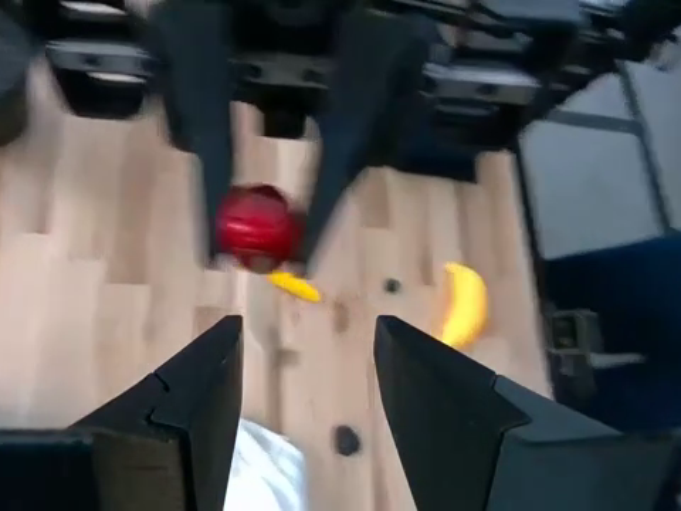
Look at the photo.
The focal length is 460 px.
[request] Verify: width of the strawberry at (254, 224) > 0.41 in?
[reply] Yes
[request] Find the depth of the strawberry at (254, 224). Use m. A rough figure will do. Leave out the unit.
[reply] 0.12
